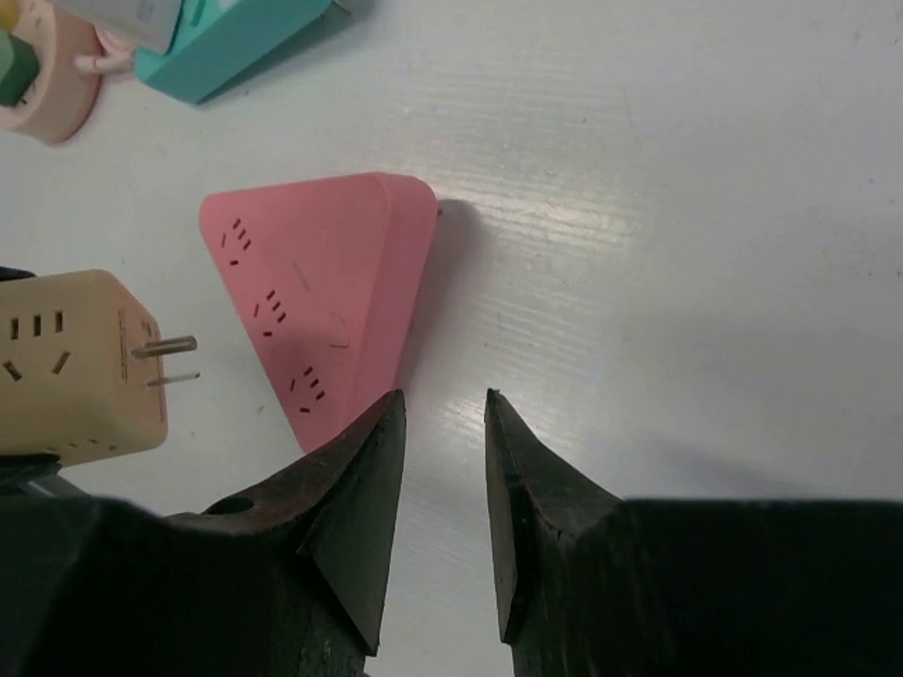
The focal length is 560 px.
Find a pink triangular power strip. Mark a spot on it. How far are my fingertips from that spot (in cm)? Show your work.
Where the fingertips would meet: at (443, 404), depth: about 14.9 cm
Pink triangular power strip: at (320, 260), depth: about 23.9 cm
Ahead = object depth - fingertip depth = 23.9 - 14.9 = 9.0 cm
Right of the fingertips: about -5.6 cm
Down from the fingertips: about -5.1 cm
Total distance = sqrt(ahead^2 + right^2 + down^2) = sqrt(9.0^2 + (-5.6)^2 + (-5.1)^2) = 11.8 cm
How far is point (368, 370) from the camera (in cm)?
24.2
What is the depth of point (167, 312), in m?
0.341
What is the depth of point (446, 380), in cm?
25.9
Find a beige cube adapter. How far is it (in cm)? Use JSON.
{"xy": [82, 398], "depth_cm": 17.0}
